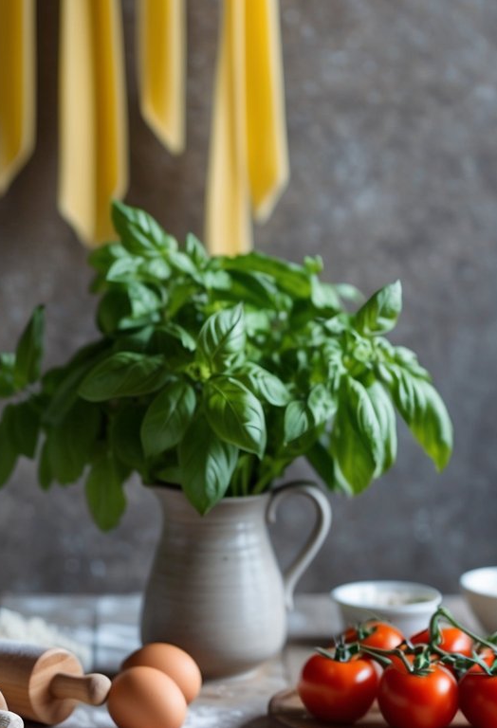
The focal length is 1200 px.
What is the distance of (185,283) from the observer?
4.27ft

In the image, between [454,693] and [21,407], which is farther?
[21,407]

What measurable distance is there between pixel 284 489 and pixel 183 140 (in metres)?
0.68

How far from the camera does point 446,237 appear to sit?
1876mm

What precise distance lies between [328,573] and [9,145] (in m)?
0.82

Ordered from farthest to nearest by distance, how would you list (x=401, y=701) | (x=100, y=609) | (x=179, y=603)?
(x=100, y=609) > (x=179, y=603) > (x=401, y=701)

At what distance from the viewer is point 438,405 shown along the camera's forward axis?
1.29m

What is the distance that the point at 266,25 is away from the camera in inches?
67.3

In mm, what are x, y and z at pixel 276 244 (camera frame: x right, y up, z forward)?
(43, 185, 1857)

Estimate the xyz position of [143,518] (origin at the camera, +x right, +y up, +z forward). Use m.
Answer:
(-0.16, -0.24, 1.88)

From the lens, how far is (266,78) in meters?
1.72

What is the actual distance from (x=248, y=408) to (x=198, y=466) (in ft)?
0.26

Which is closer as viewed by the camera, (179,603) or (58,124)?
(179,603)

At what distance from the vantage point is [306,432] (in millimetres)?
1273

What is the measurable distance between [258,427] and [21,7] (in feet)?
2.78

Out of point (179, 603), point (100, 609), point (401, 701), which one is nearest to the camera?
point (401, 701)

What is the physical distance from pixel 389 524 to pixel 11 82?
0.88 meters

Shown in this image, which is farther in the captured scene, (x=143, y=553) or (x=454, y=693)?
(x=143, y=553)

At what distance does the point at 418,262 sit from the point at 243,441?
31.7 inches

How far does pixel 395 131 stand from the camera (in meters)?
1.85

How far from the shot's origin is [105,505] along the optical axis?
1.32 meters

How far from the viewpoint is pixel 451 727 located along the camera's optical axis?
1.16 metres

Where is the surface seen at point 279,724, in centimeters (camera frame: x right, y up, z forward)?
(3, -35, 116)
